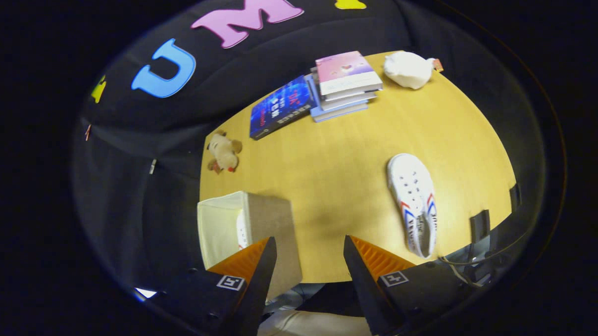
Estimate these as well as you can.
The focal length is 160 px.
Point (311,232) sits 367 mm from the camera.
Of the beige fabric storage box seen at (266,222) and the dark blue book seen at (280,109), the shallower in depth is the beige fabric storage box.
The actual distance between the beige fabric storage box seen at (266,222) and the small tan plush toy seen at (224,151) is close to 410 mm.
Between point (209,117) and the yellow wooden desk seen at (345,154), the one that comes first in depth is the yellow wooden desk seen at (345,154).
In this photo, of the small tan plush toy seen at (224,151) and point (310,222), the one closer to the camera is point (310,222).
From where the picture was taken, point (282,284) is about 251 mm away.
